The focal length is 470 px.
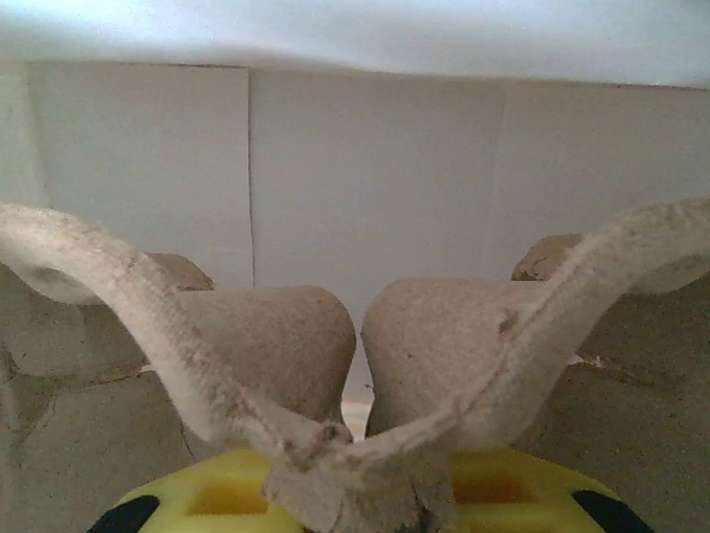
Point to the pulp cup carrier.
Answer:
[270,334]

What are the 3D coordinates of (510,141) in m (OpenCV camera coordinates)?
(0.044, -0.035, 0.132)

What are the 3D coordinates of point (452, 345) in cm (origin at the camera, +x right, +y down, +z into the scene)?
(1.4, 1.2, 7.0)

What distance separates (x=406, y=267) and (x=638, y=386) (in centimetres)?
7.4

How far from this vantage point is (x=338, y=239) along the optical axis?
5.82 inches

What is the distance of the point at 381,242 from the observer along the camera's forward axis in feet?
0.482

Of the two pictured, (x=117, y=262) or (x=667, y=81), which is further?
(x=667, y=81)

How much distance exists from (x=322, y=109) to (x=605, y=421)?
105 mm

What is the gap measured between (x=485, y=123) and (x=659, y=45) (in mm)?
48

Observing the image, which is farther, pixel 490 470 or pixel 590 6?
pixel 590 6

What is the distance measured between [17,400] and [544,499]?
97 mm

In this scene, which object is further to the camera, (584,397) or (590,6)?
(590,6)

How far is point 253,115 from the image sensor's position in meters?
0.138

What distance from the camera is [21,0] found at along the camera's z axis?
0.438 feet

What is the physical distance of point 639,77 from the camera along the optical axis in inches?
4.86

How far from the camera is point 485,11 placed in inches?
4.81

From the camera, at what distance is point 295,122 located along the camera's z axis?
0.137m

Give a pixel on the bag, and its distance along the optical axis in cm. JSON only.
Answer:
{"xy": [367, 177], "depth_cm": 14.0}

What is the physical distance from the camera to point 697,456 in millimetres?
87
